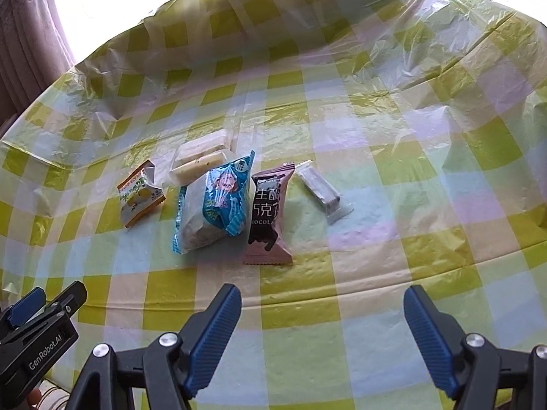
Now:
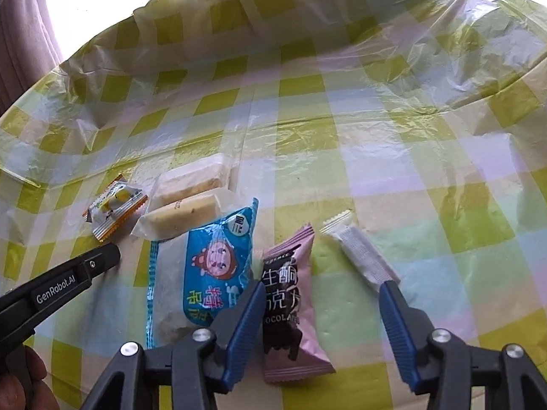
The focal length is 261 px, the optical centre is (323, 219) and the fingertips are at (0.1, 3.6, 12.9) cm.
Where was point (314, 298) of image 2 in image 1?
[284, 212]
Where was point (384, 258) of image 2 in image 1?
[331, 186]
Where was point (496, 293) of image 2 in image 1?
[417, 212]
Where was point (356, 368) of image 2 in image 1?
[310, 254]
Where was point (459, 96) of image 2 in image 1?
[407, 80]
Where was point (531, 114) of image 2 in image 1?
[465, 89]
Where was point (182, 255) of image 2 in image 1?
[203, 183]
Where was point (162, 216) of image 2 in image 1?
[186, 169]
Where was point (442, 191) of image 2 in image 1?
[381, 147]
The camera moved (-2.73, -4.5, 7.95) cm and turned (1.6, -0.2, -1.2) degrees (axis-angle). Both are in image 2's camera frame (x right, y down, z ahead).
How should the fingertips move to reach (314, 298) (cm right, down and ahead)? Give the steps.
Match in image 1: (284, 212)
Lens distortion: small
With the camera's turn undone = (284, 212) rotated by (-1.6, 0.2, 1.2) degrees = (285, 218)
Parallax in y = 218 − 298 = -80 px
Pixels from centre = 218 − 219 = -1 px
Depth = (focal length × move down − pixels from centre × move ahead) ÷ parallax = (261 × (-4.5) − (-1) × 7.95) ÷ (-80) = (-1174.5 − (-7.95)) ÷ (-80) = -1166.55 ÷ (-80) = 14.6 cm
Right of the camera = (x − centre x) × depth ÷ focal length = (314 − 323) × 14.6 ÷ 261 = -0.5 cm
Down from the camera = (y − centre y) × depth ÷ focal length = (298 − 219) × 14.6 ÷ 261 = 4.4 cm
Offset = (right, down, depth) − fingertips = (-0.5, 4.4, 14.6) − (0.1, 3.6, 12.9) = (-0.6, 0.8, 1.7) cm
Between the fingers? maybe
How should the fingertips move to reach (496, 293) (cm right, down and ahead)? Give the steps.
Match in image 1: (417, 212)
Lens distortion: too large to triangulate
Depth by eye ≈ 13.2 cm
Right of the camera ≈ 10.8 cm
Down from the camera ≈ 4.6 cm
Offset = (right, down, depth) − fingertips = (10.8, 4.6, 13.2) − (0.1, 3.6, 12.9) = (10.7, 1.0, 0.3) cm
Between the fingers? no
